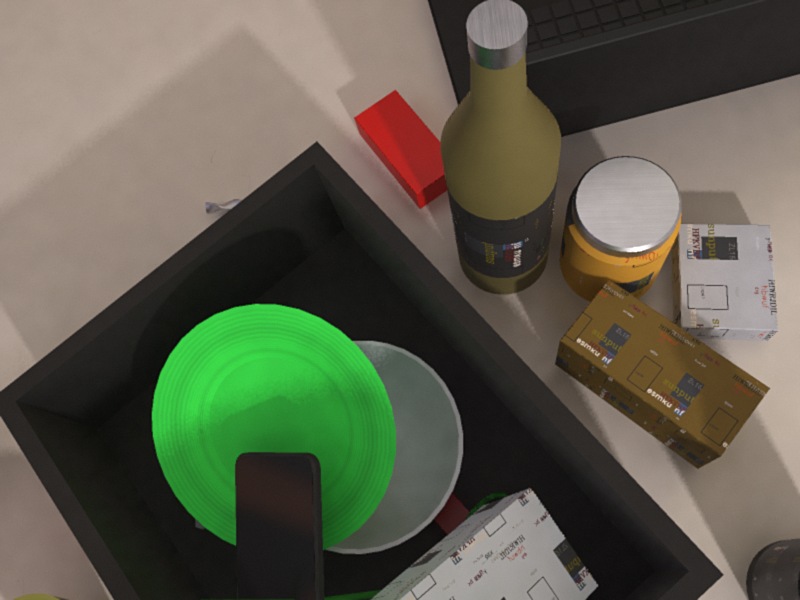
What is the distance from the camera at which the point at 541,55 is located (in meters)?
0.50

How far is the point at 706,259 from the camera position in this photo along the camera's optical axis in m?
0.62

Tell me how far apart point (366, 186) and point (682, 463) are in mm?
352

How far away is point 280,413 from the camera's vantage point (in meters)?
0.55

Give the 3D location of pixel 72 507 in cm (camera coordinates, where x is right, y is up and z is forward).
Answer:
(-21.9, -13.9, 52.8)

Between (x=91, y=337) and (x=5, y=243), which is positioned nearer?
(x=91, y=337)

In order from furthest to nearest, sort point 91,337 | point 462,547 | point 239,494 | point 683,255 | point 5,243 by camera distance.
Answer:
point 5,243
point 683,255
point 91,337
point 239,494
point 462,547

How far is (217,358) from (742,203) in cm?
44.5

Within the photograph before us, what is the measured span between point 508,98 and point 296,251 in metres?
0.29

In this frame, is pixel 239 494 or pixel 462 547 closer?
pixel 462 547

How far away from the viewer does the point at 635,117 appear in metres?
0.69

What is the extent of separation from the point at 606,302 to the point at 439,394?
140 mm

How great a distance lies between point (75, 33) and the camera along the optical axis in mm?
814

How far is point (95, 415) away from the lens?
0.65 metres

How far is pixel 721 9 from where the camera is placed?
1.607 feet

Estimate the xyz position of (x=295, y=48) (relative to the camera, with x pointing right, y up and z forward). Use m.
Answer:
(-0.102, 0.246, 0.771)

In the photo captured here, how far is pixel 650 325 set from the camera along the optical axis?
1.848 ft
